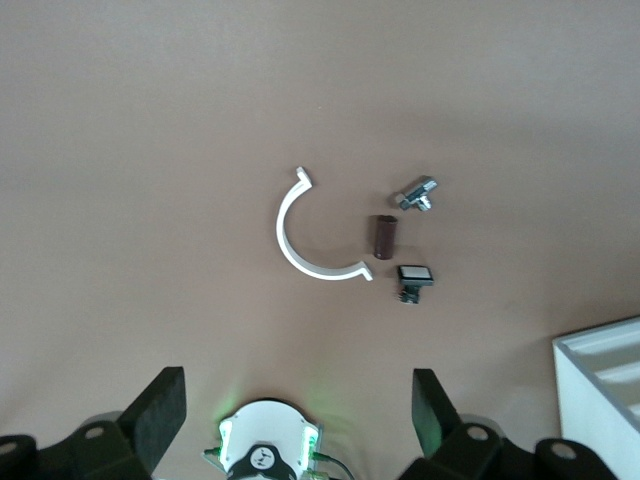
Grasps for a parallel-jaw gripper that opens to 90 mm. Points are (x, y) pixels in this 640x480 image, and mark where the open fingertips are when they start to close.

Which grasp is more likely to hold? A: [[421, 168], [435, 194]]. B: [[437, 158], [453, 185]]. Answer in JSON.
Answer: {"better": "A", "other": "misses"}

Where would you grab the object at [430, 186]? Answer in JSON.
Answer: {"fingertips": [[408, 179], [427, 212]]}

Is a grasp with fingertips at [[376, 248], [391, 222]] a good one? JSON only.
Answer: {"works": false, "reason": "too_narrow"}

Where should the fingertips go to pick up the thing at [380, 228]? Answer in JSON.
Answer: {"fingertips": [[367, 235], [399, 236]]}

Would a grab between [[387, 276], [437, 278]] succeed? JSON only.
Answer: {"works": true}

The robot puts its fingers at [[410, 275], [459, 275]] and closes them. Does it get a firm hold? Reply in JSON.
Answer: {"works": false, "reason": "finger_hits_object"}

